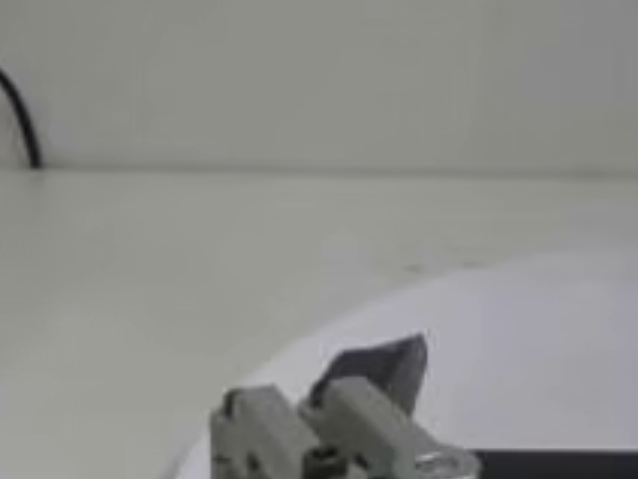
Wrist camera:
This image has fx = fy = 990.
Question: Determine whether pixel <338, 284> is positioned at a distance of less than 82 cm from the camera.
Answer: yes

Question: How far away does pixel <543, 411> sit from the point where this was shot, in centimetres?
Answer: 36.8 cm

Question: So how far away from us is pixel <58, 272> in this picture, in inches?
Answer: 21.0 in

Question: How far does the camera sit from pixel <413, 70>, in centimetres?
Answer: 61.9 cm

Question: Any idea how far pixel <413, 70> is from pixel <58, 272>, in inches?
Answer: 9.2 in

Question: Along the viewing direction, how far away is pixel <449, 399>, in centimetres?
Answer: 37.9 cm

